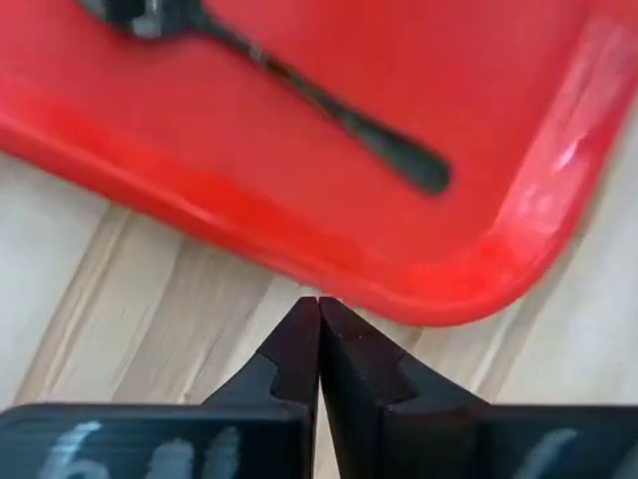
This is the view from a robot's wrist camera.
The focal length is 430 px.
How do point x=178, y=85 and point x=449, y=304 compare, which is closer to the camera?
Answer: point x=178, y=85
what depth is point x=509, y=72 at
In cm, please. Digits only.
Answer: 19.4
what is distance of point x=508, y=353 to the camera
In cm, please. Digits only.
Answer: 21.7
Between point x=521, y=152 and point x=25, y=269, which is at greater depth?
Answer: point x=521, y=152
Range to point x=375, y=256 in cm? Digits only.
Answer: 18.4
